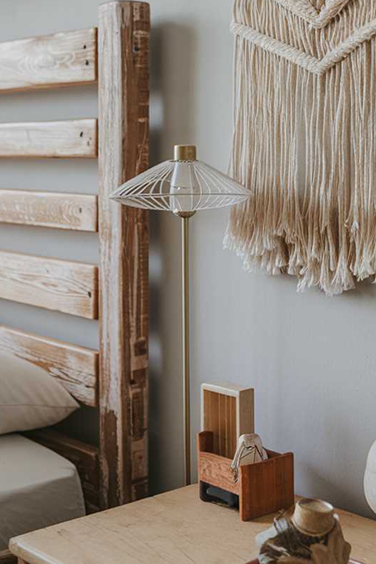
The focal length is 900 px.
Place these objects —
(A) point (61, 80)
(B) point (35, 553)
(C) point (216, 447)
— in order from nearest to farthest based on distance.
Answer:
(B) point (35, 553)
(C) point (216, 447)
(A) point (61, 80)

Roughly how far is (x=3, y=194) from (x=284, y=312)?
85cm

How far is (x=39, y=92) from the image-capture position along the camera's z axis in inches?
82.9

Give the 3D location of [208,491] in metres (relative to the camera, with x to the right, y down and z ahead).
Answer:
(0.04, 0.34, 1.53)

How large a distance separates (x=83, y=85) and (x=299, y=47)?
569mm

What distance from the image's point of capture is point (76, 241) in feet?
6.62

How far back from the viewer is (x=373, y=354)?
1.44 m

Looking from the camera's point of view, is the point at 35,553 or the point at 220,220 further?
the point at 220,220

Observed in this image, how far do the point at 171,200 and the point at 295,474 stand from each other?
527 mm

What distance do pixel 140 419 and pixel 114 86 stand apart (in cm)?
65

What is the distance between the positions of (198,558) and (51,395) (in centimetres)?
69

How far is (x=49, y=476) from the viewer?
5.70 ft

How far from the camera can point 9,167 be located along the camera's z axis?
2.22 m

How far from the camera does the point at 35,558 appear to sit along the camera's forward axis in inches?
53.0

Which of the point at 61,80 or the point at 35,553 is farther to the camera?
the point at 61,80

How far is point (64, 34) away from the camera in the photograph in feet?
6.12

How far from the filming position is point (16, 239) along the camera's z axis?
2.22m

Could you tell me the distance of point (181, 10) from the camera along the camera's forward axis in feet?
5.62

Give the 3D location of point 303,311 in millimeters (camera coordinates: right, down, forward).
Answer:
(197, 49, 1547)

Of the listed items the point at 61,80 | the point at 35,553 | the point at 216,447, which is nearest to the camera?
the point at 35,553

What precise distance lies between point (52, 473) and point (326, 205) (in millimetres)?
742

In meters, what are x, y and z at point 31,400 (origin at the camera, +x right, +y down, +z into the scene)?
(-0.32, 0.24, 1.88)

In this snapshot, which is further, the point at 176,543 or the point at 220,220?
the point at 220,220
